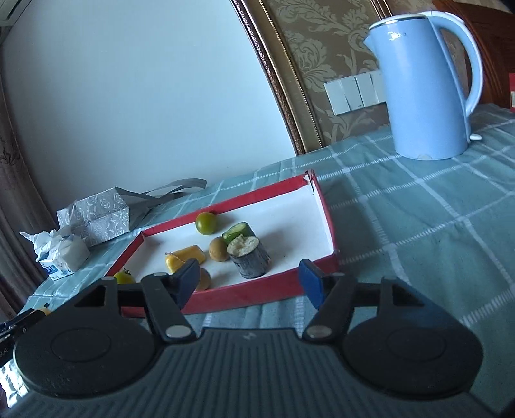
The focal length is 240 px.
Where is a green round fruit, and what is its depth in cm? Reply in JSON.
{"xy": [205, 223], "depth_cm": 34.8}
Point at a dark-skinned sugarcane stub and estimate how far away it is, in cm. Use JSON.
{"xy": [249, 259], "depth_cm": 22.7}
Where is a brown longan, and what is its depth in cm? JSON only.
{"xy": [218, 249], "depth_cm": 27.3}
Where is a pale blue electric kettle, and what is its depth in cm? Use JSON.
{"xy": [422, 86], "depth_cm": 25.1}
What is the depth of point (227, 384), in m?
0.039
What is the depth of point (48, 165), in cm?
85.6
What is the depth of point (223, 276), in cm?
25.8
